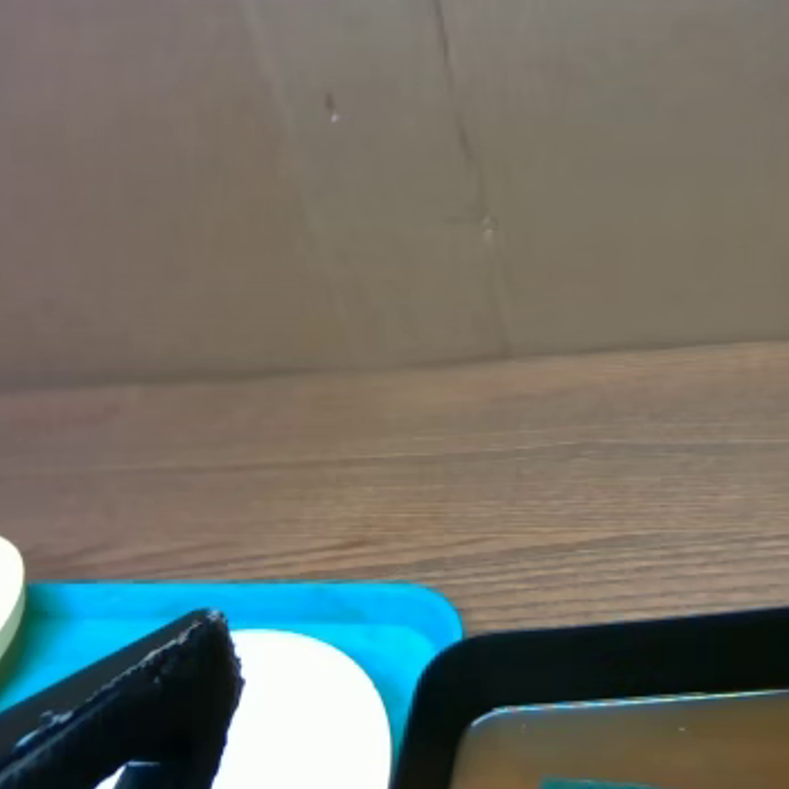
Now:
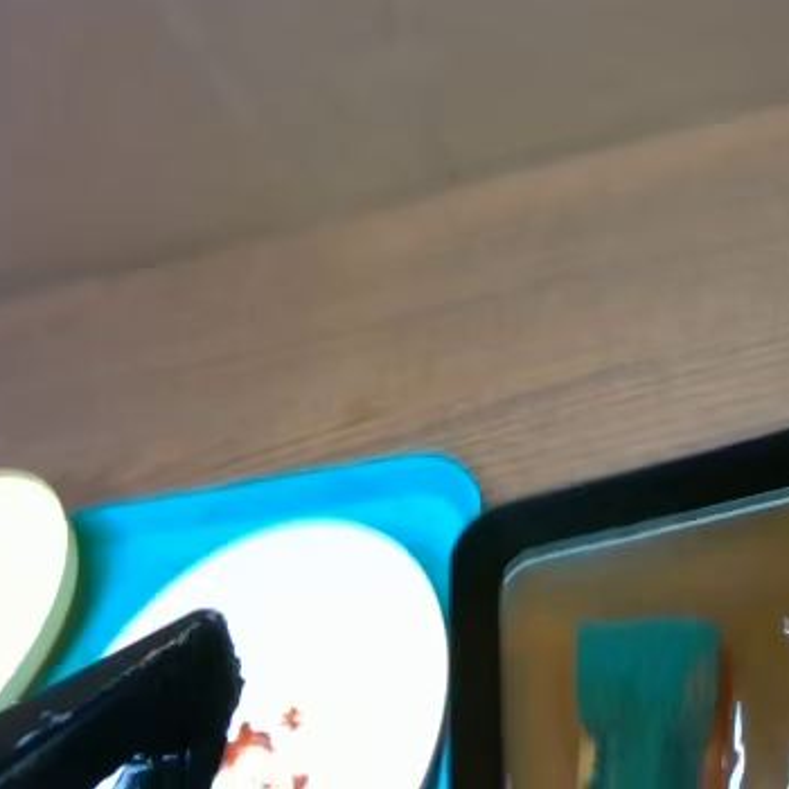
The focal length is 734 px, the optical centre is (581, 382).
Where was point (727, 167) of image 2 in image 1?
[761, 381]
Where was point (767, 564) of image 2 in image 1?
[766, 758]
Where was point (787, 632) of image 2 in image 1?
out of view
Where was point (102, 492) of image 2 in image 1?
[69, 569]
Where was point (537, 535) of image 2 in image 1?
[516, 683]
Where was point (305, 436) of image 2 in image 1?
[295, 551]
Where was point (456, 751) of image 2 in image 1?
out of view
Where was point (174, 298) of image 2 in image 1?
[207, 410]
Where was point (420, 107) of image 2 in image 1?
[486, 281]
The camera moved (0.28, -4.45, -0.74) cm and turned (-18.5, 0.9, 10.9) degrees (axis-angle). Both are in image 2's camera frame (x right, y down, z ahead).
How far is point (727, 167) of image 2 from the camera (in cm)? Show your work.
Match in image 1: (761, 381)
Lens distortion: small
Without the rotation = (761, 381) rotated by (18.5, -0.9, -10.9) degrees = (732, 101)
Parallax in y = 101 − 167 = -66 px
Pixels from centre = 101 − 382 = -281 px
Depth = (focal length × move down − pixels from centre × move ahead) ÷ parallax = (734 × (-4.45) − (-281) × (-0.74)) ÷ (-66) = (-3266.3 − 207.94) ÷ (-66) = -3474.24 ÷ (-66) = 52.6 cm
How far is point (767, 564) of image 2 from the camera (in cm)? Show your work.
Match in image 1: (766, 758)
Lens distortion: small
Without the rotation = (766, 758) rotated by (18.5, -0.9, -10.9) degrees = (777, 458)
Parallax in y = 458 − 564 = -106 px
Pixels from centre = 458 − 382 = 76 px
Depth = (focal length × move down − pixels from centre × move ahead) ÷ parallax = (734 × (-4.45) − 76 × (-0.74)) ÷ (-106) = (-3266.3 − (-56.24)) ÷ (-106) = -3210.06 ÷ (-106) = 30.3 cm
